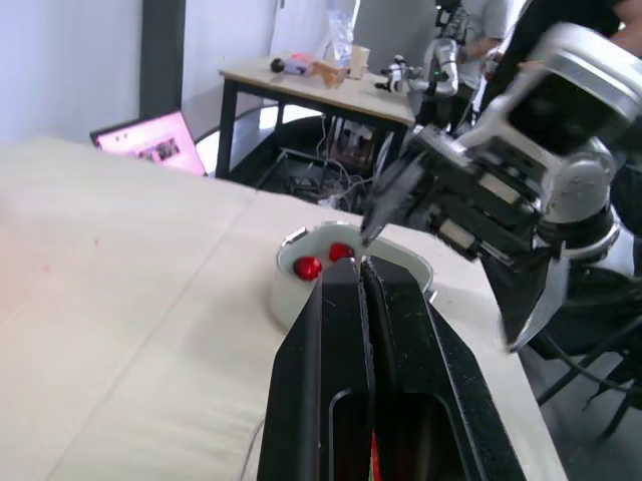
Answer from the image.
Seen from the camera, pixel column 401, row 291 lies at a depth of 7 centimetres.
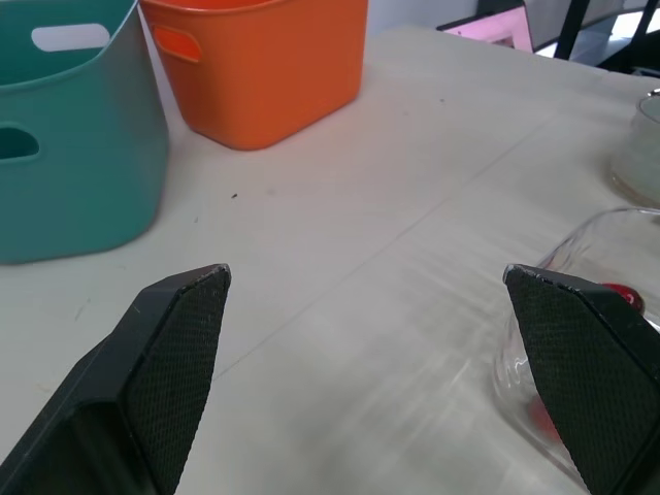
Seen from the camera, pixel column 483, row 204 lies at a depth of 38 centimetres.
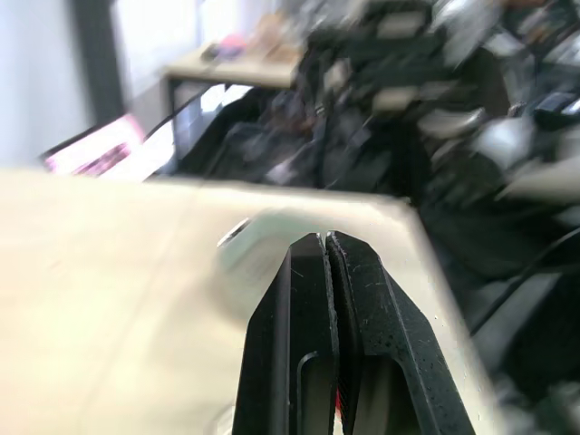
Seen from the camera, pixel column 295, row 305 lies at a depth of 6 centimetres.
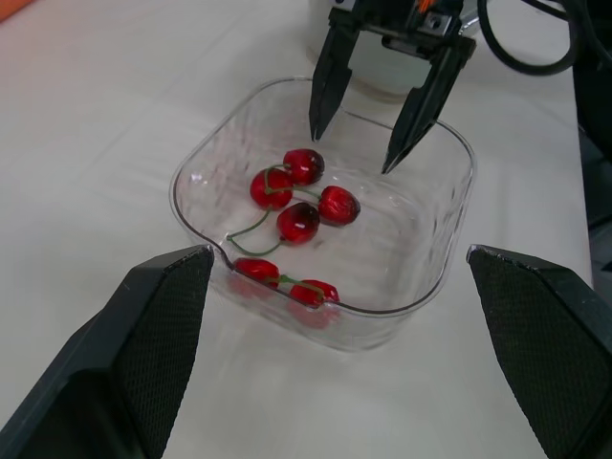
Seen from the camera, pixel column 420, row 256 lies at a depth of 27 centimetres.
